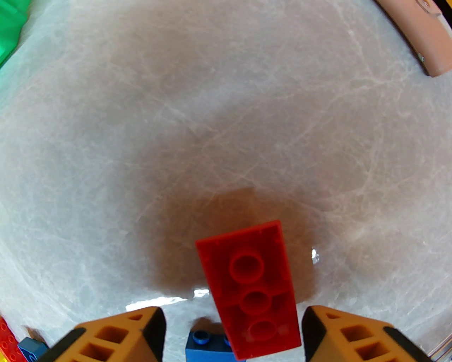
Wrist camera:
<question>State the up/down offset of the red lego at (245, 264) from the gripper's pointing line in the end effector's frame. Round it.</question>
<answer>Just 1 inch up.</answer>
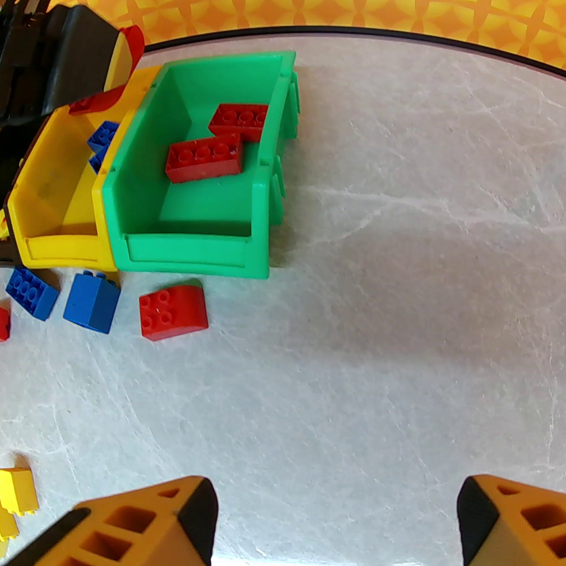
<question>State the up/down offset of the green bin at (186, 91) from the gripper's pointing line in the end effector's frame. Round it.</question>
<answer>Just 5 inches up.</answer>
